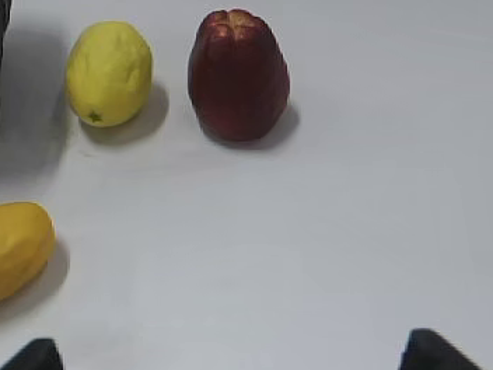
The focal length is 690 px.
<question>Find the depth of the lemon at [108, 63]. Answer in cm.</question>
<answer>Roughly 46.3 cm.</answer>
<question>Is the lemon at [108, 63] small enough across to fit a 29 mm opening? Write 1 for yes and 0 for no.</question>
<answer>0</answer>
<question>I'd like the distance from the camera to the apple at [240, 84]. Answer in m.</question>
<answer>It's roughly 0.457 m from the lens.</answer>
